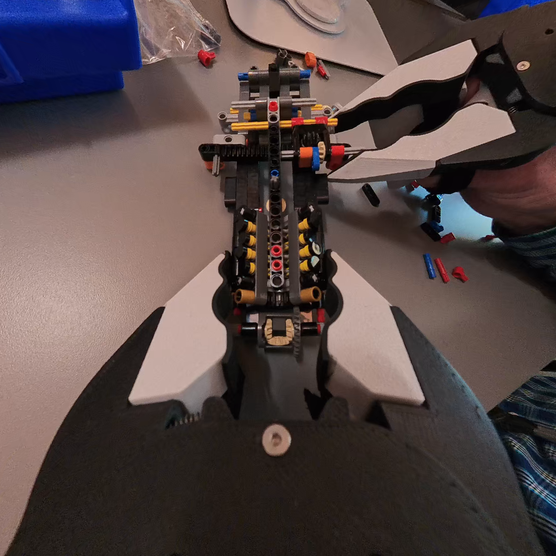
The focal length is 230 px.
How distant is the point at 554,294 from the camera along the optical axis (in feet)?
0.906

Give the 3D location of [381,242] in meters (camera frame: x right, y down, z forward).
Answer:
(0.093, -0.032, 0.210)

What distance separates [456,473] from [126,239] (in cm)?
16.9

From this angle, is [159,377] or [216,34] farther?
[216,34]

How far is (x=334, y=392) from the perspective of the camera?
7.2 cm

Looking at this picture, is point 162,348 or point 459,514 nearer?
point 459,514

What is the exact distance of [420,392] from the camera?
2.43 inches

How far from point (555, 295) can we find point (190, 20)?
1.569 feet

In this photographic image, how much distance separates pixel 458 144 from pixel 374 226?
0.085m

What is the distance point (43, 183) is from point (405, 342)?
0.200 metres

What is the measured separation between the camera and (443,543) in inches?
1.46

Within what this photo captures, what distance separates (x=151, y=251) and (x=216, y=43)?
0.204 meters

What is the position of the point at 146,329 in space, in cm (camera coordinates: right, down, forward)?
(-4.6, 1.8, 8.1)

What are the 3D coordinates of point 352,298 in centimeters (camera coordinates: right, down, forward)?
(3.0, 0.8, 9.5)

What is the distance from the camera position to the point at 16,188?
0.129m

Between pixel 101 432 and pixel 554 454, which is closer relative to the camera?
pixel 101 432

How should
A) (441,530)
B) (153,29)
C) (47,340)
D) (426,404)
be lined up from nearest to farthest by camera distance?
(441,530), (426,404), (47,340), (153,29)

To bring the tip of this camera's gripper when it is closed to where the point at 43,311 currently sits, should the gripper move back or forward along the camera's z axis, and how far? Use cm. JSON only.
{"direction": "back", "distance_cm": 3.5}

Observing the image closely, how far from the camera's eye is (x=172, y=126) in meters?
0.174

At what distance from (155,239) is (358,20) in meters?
0.409

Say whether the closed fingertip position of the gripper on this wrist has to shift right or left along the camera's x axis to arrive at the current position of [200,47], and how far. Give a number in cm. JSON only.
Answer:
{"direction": "left", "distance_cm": 6.8}

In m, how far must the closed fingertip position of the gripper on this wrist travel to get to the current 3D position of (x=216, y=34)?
0.217

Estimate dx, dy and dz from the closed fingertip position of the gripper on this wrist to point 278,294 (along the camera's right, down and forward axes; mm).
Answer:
(0, 24, -25)

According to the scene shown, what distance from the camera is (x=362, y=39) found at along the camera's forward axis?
0.993ft

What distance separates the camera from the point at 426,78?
0.485 feet

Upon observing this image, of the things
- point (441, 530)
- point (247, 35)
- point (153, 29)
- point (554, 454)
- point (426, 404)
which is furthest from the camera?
point (247, 35)

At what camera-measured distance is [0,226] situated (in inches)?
4.78
